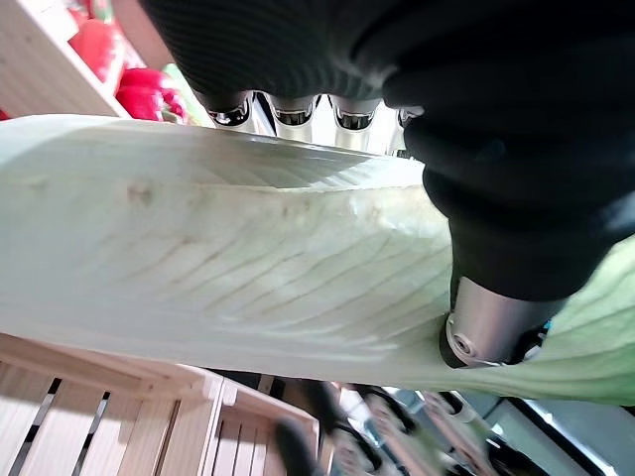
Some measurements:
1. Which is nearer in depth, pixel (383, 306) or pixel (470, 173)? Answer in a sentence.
That's pixel (470, 173).
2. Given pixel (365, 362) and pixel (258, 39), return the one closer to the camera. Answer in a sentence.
That's pixel (258, 39).
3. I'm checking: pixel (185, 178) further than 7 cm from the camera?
Yes
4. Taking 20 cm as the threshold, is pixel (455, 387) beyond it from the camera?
No
